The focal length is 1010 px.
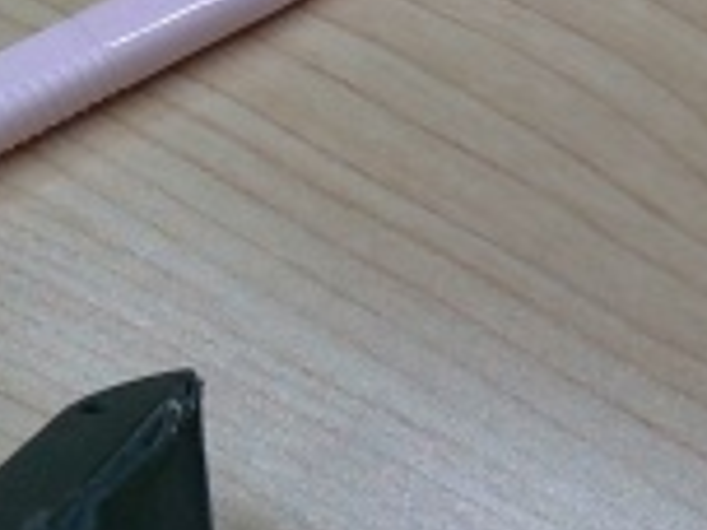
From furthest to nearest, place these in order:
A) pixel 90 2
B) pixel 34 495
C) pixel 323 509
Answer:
1. pixel 90 2
2. pixel 323 509
3. pixel 34 495

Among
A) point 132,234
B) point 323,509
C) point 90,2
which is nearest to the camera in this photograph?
point 323,509

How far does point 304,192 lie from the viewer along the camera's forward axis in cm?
13.1

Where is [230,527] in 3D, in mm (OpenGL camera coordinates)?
(-13, -28, -107)

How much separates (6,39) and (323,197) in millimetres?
55

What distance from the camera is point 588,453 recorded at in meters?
0.10

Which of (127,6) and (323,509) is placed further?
(127,6)

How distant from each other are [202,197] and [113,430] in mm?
56

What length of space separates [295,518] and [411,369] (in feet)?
0.07

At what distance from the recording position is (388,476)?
10.7cm

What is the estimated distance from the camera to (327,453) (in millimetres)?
110

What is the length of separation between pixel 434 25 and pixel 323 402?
6.0 cm

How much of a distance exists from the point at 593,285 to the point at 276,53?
0.06 meters

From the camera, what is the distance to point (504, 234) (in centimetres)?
12.3

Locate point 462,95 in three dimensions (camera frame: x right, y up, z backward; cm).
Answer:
(1.5, 2.2, -13.7)

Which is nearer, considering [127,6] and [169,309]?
[169,309]

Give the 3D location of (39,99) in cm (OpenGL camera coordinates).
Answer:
(-3.9, 2.1, -14.0)

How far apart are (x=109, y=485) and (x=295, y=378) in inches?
1.74

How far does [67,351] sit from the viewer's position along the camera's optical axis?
0.12m

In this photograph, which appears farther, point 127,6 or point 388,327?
point 127,6

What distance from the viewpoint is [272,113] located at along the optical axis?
13.9cm

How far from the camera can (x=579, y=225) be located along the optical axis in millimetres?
122

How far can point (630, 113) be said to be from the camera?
13.1cm
